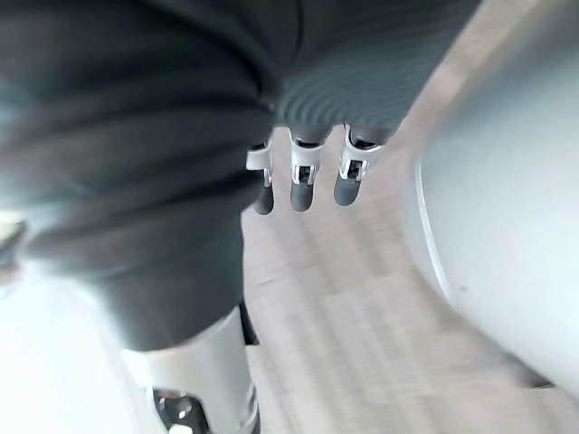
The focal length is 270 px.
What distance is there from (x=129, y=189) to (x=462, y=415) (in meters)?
0.710

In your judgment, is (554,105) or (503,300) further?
(503,300)

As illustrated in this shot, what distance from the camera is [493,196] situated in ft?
0.578

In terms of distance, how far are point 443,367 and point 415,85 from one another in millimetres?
625

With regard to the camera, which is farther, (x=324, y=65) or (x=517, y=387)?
(x=517, y=387)

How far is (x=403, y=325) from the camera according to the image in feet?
1.897

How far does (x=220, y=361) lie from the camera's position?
0.214 feet

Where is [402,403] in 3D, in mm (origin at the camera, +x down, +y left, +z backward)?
(372, -252, -581)

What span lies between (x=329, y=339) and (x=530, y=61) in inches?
24.40

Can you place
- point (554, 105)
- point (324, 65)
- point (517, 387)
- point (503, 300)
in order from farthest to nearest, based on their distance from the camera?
1. point (517, 387)
2. point (503, 300)
3. point (554, 105)
4. point (324, 65)

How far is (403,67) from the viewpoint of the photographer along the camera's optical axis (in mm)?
69

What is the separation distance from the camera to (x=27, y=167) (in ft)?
0.136

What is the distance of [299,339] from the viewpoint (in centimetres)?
69.8

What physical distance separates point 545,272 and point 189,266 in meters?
0.196

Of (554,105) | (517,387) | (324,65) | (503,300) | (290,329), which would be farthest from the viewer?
(290,329)

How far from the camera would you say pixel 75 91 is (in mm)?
37

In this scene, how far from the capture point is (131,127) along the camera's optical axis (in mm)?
43

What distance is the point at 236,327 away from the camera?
0.225 feet

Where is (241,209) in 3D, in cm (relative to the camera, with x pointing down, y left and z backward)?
(-0.4, 1.0, -6.6)

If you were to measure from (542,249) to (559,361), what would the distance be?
73 mm

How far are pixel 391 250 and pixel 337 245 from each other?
0.118 meters

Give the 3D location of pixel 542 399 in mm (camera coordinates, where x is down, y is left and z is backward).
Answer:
(297, -449, -466)

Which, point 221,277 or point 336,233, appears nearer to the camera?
point 221,277
